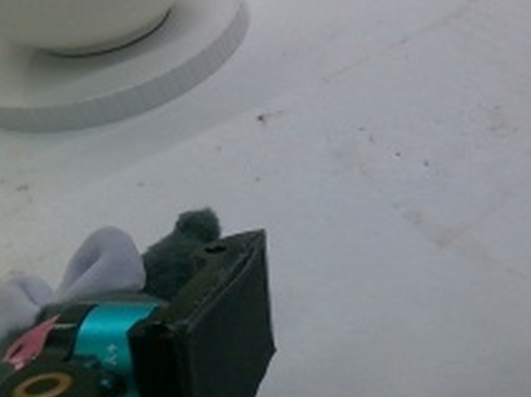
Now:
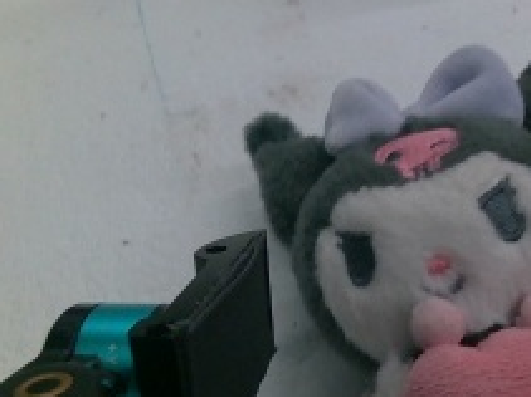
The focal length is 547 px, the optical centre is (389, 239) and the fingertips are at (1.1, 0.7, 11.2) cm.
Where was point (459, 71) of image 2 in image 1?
[91, 253]
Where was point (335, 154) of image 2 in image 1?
out of view
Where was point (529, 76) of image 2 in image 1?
[177, 231]
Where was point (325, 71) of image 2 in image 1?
[50, 248]
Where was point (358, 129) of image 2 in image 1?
out of view
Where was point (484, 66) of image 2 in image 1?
[106, 246]
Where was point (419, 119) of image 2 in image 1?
[52, 307]
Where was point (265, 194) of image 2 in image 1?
out of view
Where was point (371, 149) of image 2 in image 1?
[5, 346]
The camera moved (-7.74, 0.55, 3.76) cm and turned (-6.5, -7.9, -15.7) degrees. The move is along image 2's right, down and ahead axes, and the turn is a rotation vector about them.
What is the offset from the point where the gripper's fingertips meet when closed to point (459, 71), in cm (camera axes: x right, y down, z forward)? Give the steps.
Match in image 1: (91, 253)
Lens distortion: small
With the camera's turn undone = (91, 253) rotated by (6.5, 7.9, 15.7) degrees = (194, 125)
Shift in x = 194 - 459 = -265 px
Pixels from centre = 194 - 389 = -195 px
Depth = (focal length * move right - pixels from centre * move ahead) / shift = (547 * (-7.74) - (-195) * 3.76) / (-265) = (-4233.78 - (-733.2)) / (-265) = -3500.58 / (-265) = 13.2 cm
Right of the camera = (x - centre x) * depth / focal length = (459 - 389) * 13.2 / 547 = 1.7 cm
Down from the camera = (y - centre y) * depth / focal length = (71 - 239) * 13.2 / 547 = -4.1 cm
Offset = (right, down, depth) - fingertips = (1.7, -4.1, 13.2) - (1.1, 0.7, 11.2) = (0.6, -4.8, 2.0) cm
Between the fingers? no
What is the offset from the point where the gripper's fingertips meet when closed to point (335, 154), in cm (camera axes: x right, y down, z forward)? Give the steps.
Match in image 1: out of view, so can't triangulate
Estimated depth: about 12.8 cm
Right of the camera = (x - centre x) * depth / focal length = (335 - 389) * 12.8 / 547 = -1.3 cm
Down from the camera = (y - centre y) * depth / focal length = (154 - 239) * 12.8 / 547 = -2.0 cm
Offset = (right, down, depth) - fingertips = (-1.3, -2.0, 12.8) - (1.1, 0.7, 11.2) = (-2.4, -2.7, 1.6) cm
Between the fingers? no
